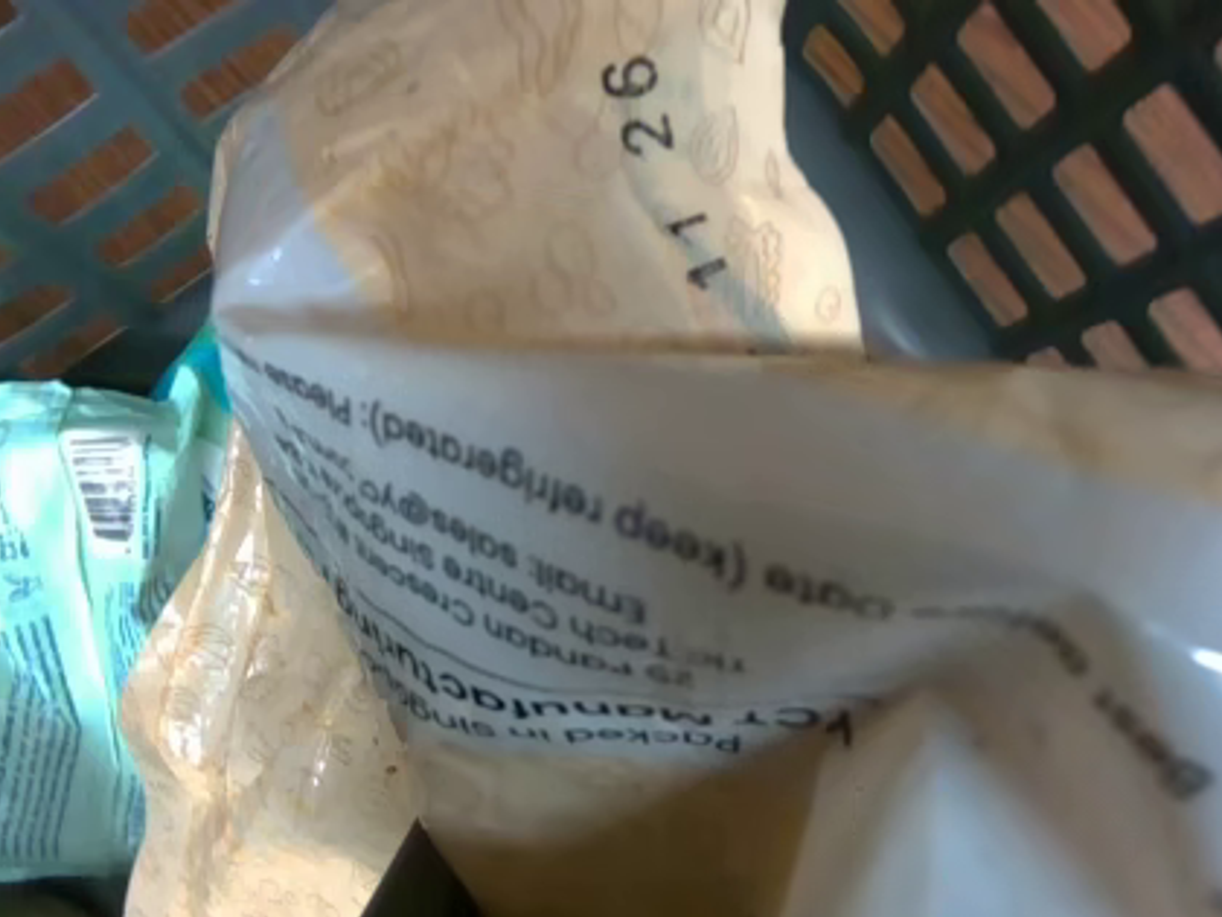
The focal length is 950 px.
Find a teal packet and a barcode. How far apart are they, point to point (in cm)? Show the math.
Teal packet: pixel (27, 484), depth ≈ 20.7 cm
Barcode: pixel (106, 455), depth ≈ 20.7 cm
Difference across the image ≈ 1.8 cm
Depth difference = 20.7 − 20.7 = 0.0 cm
Total distance = √(difference across the image² + depth difference²) = √(1.8² + 0.0²) = 1.8 cm
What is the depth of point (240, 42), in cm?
17.8
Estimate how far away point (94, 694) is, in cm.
22.1
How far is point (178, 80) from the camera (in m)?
0.177
